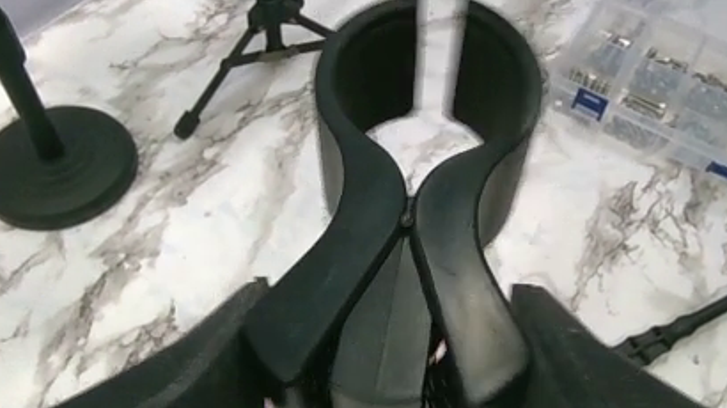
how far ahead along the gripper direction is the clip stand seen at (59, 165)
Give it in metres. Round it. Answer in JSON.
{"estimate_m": 0.27}
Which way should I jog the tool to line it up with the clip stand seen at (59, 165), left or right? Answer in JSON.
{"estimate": "left"}
